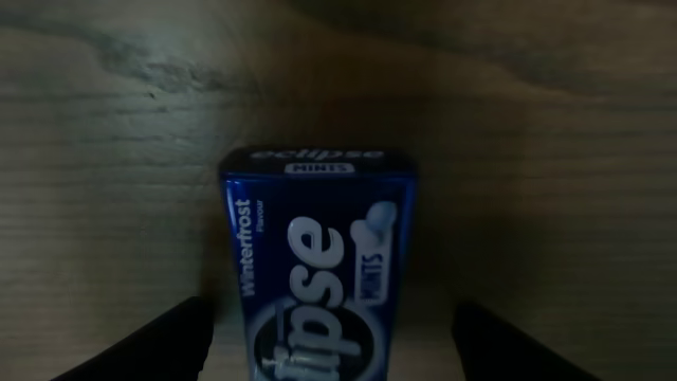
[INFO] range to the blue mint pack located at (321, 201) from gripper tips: 4.4 centimeters
